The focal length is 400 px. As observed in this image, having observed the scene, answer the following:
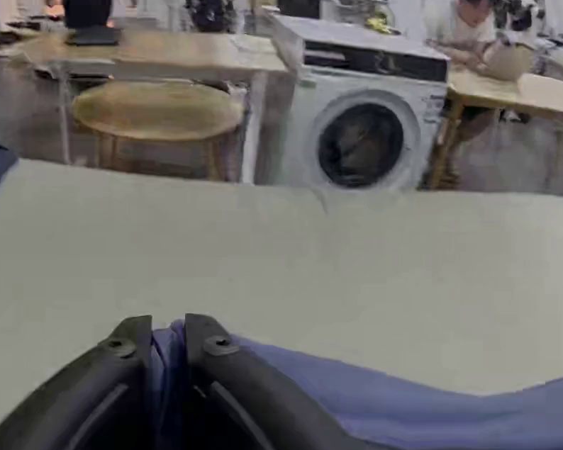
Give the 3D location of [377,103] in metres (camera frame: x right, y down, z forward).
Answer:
(0.350, -0.405, 1.365)

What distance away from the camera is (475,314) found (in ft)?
2.28

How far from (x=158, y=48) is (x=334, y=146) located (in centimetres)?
73.7

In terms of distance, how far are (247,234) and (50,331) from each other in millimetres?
405

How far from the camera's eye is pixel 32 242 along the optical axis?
605mm

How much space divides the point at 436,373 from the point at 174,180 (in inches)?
25.98

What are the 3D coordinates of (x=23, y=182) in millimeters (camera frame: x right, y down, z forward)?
(-547, -76, 736)

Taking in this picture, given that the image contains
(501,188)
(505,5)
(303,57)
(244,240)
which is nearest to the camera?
(244,240)

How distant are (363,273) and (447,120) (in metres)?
1.13

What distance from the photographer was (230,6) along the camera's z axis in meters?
2.33

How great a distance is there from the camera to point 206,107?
1.68m

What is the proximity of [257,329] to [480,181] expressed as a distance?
253.6cm

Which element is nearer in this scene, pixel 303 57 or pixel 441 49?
pixel 303 57

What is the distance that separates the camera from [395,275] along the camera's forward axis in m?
0.75

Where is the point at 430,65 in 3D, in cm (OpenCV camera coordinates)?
(55.7, -52.5, 132.6)

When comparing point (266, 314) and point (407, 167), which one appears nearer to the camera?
point (266, 314)

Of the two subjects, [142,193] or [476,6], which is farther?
[476,6]

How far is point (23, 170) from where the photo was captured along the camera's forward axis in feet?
2.56

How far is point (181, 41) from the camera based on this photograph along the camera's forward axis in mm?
1446

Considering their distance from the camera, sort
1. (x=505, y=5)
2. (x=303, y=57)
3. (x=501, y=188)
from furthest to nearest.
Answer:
(x=505, y=5) → (x=501, y=188) → (x=303, y=57)

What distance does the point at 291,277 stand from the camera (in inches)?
27.58

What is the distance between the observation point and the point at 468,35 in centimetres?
188.7

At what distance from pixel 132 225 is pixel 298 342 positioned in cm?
37.1
